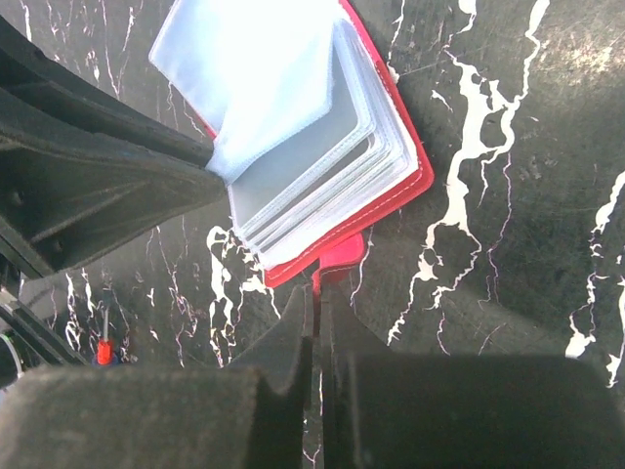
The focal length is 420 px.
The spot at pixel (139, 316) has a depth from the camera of 13.6 inches.
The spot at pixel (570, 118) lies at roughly 5.6 inches from the camera.
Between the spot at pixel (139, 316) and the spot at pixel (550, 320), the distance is 11.7 inches.
